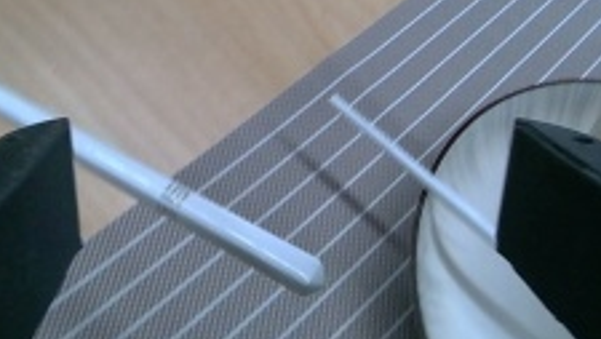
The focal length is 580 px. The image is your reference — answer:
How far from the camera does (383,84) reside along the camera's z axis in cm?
27.6

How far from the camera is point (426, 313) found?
203 millimetres

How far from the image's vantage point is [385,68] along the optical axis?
0.919 feet

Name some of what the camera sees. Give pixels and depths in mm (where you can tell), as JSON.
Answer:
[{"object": "white chopstick", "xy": [81, 148]}, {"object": "cream plate", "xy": [474, 332], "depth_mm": 225}]

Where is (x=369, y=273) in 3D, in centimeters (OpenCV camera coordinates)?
(2.6, 4.0, 23.6)

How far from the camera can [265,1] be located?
28.7 centimetres

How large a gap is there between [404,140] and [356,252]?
58mm

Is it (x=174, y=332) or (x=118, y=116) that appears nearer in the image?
(x=174, y=332)

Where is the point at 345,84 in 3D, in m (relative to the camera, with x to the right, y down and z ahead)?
(0.021, -0.040, 0.273)

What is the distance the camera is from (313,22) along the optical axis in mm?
286

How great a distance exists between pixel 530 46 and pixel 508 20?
0.018 metres

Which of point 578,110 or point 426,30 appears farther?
point 426,30

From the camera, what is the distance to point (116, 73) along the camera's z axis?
0.255 m

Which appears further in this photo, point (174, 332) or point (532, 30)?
point (532, 30)

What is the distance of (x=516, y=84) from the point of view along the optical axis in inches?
11.38

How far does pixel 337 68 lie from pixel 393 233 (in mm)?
82

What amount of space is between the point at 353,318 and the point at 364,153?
0.232ft

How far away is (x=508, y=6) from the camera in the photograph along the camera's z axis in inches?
12.25
